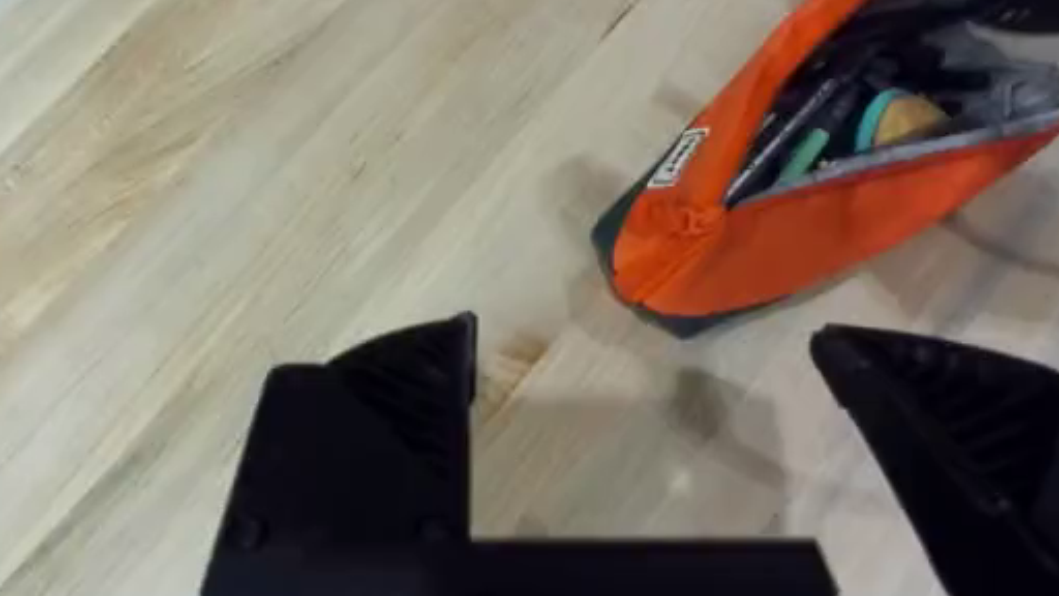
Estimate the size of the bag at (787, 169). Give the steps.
Actual size ≈ 22.8 cm
Opposite edges: (616, 290), (975, 38)
Size in pixels = sqrt((975 - 616)^2 + (290 - 38)^2) = 439 px
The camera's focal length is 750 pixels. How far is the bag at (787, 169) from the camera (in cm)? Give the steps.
Depth = focal length * actual size / size in pixels = 750 * 22.8 / 439 = 39.0 cm
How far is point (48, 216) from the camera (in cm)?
43.0
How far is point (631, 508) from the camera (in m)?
0.376
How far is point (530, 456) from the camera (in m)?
0.385
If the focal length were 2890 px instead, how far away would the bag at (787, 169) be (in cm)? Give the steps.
Depth = focal length * actual size / size in pixels = 2890 * 22.8 / 439 = 150.1 cm
